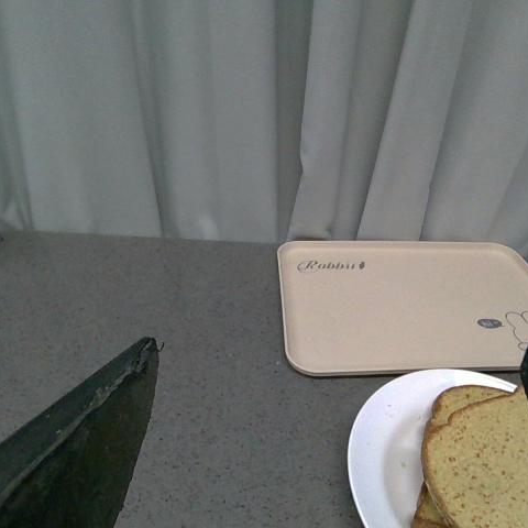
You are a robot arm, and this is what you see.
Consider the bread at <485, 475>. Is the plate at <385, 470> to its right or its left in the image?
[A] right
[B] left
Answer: [B] left
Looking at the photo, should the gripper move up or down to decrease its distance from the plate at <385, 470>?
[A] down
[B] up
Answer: [A] down
